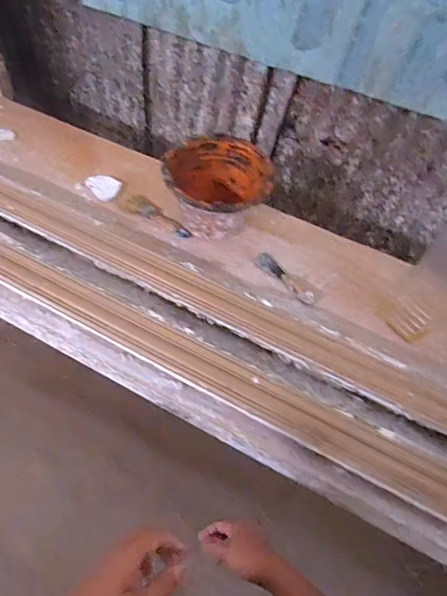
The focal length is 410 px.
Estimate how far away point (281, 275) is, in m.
0.948
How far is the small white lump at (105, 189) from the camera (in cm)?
108.6
